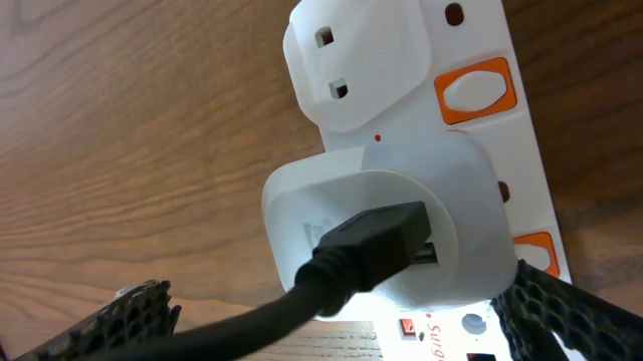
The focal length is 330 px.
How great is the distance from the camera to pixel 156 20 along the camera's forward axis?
0.598ft

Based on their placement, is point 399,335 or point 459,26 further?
point 399,335

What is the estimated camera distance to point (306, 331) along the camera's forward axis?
0.558 feet

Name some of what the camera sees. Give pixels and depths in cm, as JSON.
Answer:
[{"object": "adapter", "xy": [480, 221], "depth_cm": 7.2}]

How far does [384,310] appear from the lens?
0.284 feet

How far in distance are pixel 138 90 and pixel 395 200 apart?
0.187 metres

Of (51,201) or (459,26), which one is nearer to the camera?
(459,26)

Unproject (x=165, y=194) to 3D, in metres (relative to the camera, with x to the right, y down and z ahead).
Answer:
(-0.096, 0.010, 0.203)

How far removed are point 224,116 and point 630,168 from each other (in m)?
0.166

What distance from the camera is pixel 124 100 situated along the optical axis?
206 millimetres

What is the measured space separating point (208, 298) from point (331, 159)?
155mm

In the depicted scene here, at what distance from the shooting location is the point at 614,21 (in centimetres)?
9.8

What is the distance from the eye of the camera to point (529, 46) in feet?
0.353

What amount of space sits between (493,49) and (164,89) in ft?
0.557

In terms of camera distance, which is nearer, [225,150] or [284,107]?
[284,107]

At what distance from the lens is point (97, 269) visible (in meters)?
0.255

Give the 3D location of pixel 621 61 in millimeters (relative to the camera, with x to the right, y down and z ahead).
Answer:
(92, -36, 98)

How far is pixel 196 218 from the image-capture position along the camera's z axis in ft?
0.635
